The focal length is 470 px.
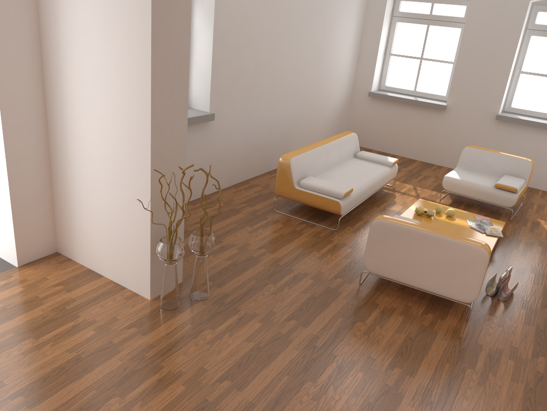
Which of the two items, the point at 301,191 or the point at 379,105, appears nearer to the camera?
the point at 301,191

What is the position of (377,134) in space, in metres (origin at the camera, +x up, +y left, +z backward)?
(1.26, -1.87, -8.46)

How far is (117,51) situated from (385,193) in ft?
13.9

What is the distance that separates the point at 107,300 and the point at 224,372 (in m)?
1.14

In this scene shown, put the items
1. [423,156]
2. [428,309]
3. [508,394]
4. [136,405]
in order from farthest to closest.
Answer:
[423,156], [428,309], [508,394], [136,405]

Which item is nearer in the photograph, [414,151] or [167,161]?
[167,161]

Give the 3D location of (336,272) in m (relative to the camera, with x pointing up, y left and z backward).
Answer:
(-0.60, -0.57, -4.24)

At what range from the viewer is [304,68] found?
6.82 meters

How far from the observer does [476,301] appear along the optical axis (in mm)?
4021

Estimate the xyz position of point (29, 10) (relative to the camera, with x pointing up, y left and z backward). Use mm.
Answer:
(1364, 1709, -3320)

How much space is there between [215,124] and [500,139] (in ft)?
15.3

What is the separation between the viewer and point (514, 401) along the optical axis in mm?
2951

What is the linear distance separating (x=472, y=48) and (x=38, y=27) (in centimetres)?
624

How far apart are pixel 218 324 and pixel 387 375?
1.20 metres

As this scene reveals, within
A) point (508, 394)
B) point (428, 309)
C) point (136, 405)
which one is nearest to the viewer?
point (136, 405)

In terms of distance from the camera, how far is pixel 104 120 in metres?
3.30

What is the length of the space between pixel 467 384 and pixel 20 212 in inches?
136

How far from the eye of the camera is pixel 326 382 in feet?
9.63

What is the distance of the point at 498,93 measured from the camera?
23.8ft

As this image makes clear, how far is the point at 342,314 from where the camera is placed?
12.0ft

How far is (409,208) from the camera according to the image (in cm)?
551

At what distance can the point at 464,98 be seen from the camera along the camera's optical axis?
7.54 m

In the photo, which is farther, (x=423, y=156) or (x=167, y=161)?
(x=423, y=156)
